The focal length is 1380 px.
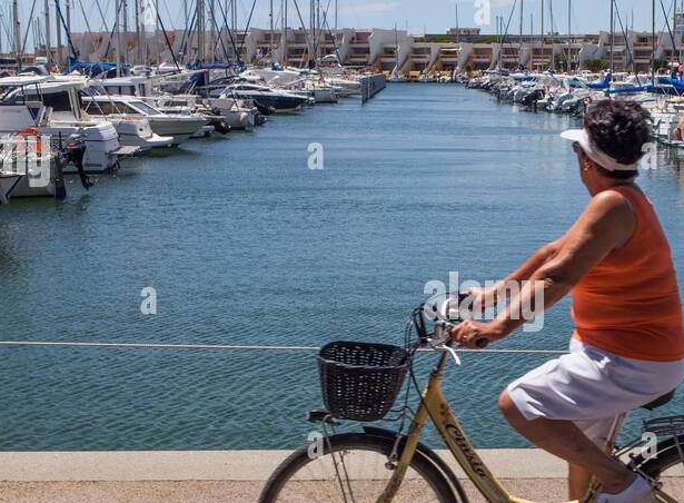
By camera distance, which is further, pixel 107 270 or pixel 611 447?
pixel 107 270

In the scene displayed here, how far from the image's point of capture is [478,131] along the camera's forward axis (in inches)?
3101

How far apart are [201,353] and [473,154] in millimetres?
45050

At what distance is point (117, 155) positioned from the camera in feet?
158

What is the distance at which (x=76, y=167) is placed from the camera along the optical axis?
4438 centimetres

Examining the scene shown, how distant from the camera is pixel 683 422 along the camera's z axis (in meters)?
4.76

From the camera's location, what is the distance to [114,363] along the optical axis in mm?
15855

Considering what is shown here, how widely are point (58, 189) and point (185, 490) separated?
33.1 metres

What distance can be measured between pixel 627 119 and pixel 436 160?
2054 inches

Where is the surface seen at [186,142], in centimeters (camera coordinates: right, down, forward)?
(-706, -492, 6497)

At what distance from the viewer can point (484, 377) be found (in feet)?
47.5

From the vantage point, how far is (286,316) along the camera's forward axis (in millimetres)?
20550

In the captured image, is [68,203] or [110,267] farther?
[68,203]

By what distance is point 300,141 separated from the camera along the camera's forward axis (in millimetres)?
68380

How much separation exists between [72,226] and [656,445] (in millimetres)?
29728

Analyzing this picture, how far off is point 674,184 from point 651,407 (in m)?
41.7

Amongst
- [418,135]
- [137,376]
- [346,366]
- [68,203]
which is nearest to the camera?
[346,366]

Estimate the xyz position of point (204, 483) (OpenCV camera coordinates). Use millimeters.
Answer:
(-635, 1070, 6420)

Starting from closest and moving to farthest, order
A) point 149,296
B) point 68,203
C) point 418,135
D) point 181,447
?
point 181,447, point 149,296, point 68,203, point 418,135

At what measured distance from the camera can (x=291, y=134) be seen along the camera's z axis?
248 ft

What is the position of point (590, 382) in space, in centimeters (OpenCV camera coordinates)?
(84, 44, 461)

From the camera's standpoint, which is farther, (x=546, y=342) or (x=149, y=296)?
(x=149, y=296)

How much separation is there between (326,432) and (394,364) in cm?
56
